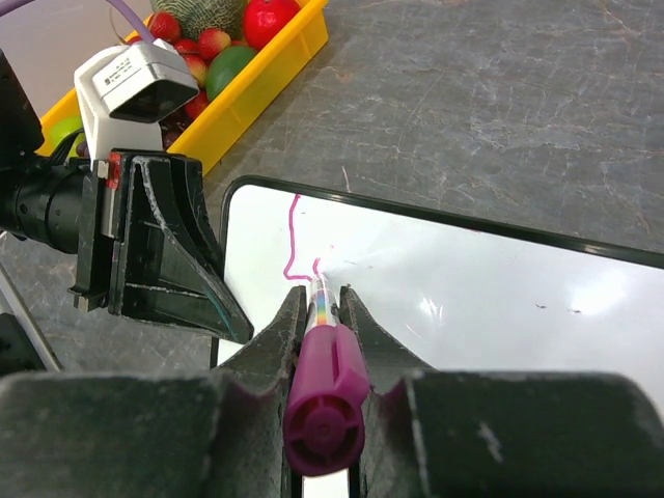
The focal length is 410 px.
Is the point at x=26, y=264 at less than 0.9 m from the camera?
yes
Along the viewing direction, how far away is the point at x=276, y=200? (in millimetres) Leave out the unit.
227
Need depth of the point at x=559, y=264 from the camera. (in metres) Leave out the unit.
0.173
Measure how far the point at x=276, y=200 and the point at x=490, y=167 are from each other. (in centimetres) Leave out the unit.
22.8
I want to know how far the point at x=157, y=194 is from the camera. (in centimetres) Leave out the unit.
23.1
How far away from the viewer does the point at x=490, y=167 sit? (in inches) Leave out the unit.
14.4
